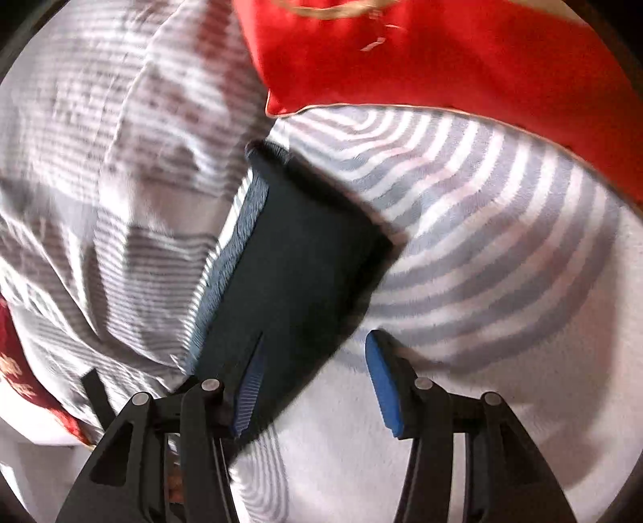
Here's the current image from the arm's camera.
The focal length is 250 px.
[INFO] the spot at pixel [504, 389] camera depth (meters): 0.07
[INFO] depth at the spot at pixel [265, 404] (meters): 0.18
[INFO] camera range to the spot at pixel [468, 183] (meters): 0.09
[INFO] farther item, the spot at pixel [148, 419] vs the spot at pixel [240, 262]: spot at pixel [240, 262]
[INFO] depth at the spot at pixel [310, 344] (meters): 0.15
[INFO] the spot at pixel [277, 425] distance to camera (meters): 0.17
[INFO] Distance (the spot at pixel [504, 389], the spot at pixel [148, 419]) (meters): 0.13
